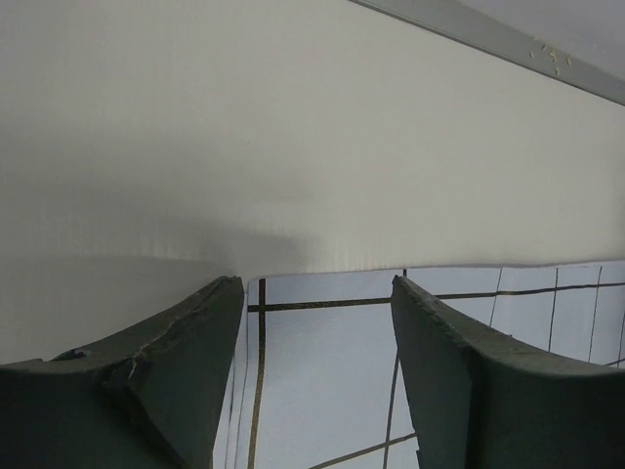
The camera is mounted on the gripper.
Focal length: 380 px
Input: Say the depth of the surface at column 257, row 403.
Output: 16.5 cm
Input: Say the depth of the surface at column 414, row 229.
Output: 20.9 cm
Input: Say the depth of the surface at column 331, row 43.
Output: 17.1 cm
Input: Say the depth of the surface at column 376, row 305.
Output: 19.8 cm
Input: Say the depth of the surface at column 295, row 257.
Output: 17.0 cm
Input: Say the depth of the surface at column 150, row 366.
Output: 7.3 cm
